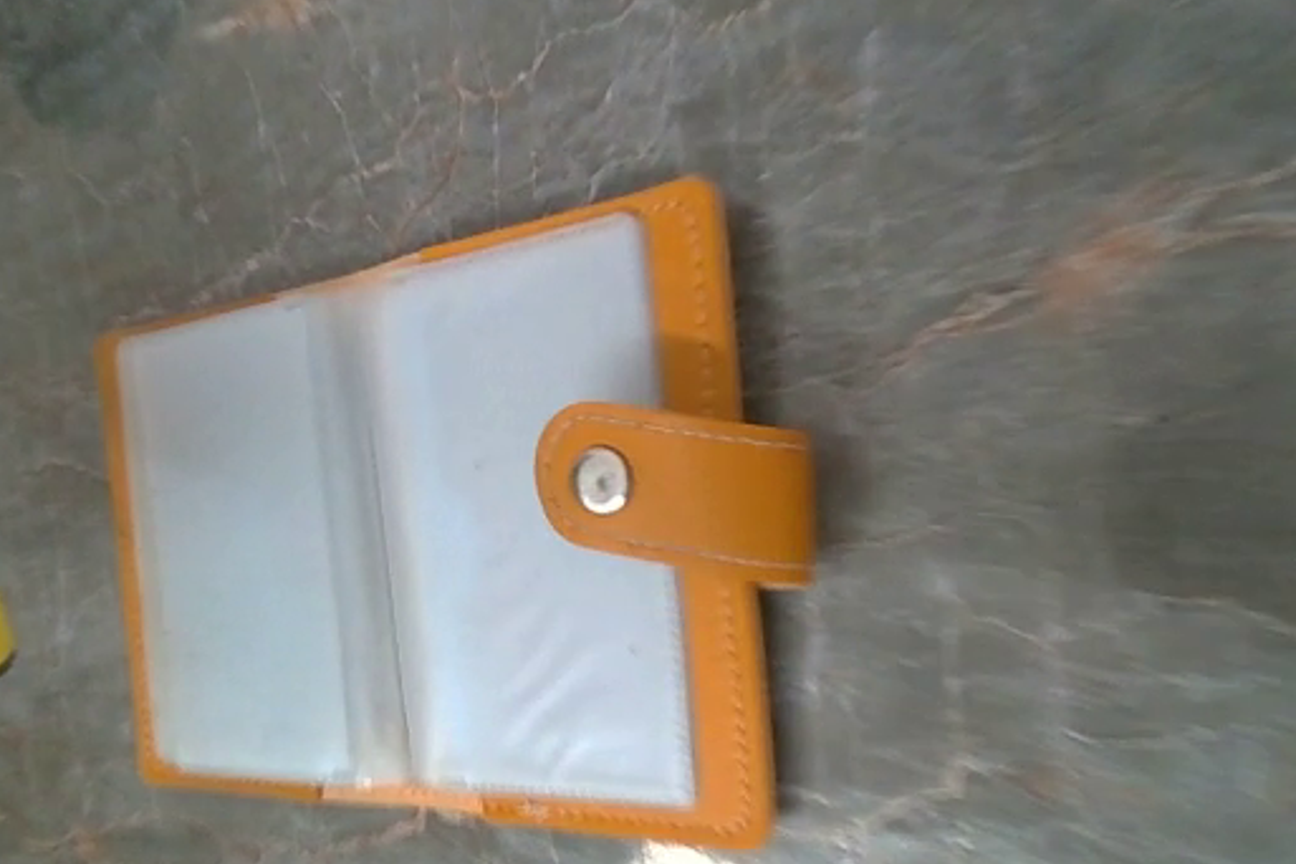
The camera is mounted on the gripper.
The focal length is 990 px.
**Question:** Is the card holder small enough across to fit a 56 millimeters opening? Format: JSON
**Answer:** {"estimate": false}

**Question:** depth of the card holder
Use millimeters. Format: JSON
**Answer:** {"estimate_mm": 185}

